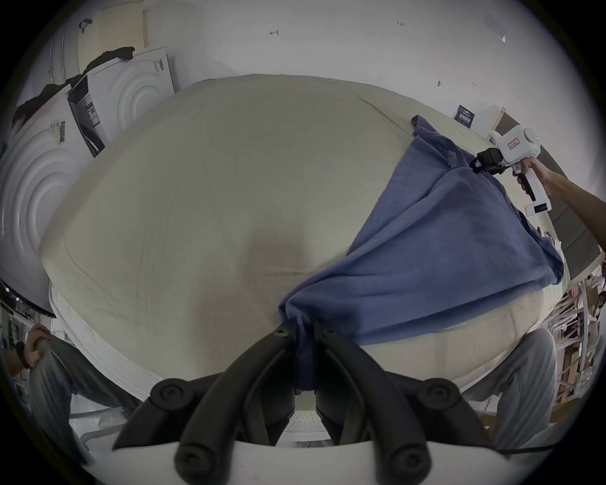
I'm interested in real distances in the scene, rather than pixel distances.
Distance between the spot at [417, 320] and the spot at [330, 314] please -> Somewhere around 7.2 centimeters.
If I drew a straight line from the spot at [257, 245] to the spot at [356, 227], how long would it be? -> Close to 8.9 centimeters.
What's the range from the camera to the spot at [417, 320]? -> The spot at [417, 320] sits about 11.5 centimeters away.
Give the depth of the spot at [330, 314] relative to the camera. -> Depth: 11.6 centimeters.
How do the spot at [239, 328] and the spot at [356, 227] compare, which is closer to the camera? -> The spot at [239, 328] is in front.
